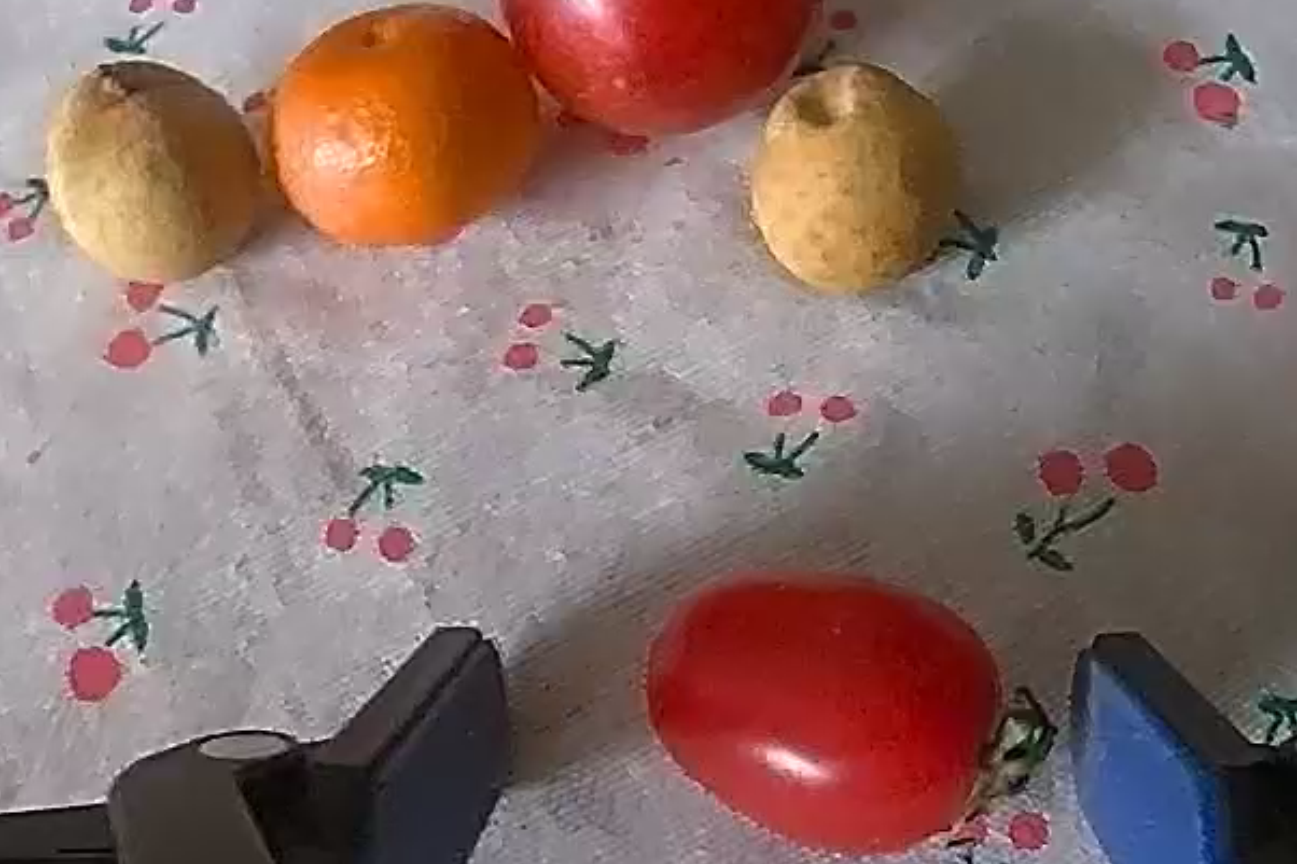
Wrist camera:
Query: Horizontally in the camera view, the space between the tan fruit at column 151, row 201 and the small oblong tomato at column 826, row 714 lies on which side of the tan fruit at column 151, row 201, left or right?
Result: right
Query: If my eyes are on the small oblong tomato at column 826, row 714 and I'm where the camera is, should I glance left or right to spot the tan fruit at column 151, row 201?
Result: left
